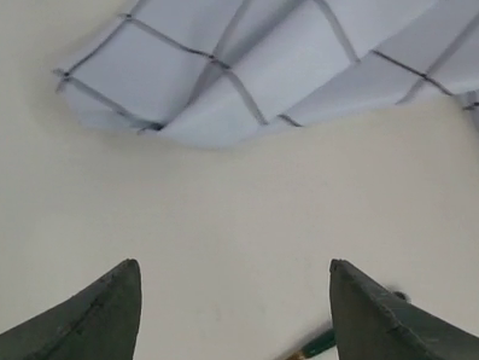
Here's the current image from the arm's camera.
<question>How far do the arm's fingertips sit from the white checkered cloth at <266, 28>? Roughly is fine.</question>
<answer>28 cm</answer>
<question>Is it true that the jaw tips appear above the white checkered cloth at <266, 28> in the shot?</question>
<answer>no</answer>
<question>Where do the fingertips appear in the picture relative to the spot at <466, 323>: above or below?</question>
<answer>above</answer>
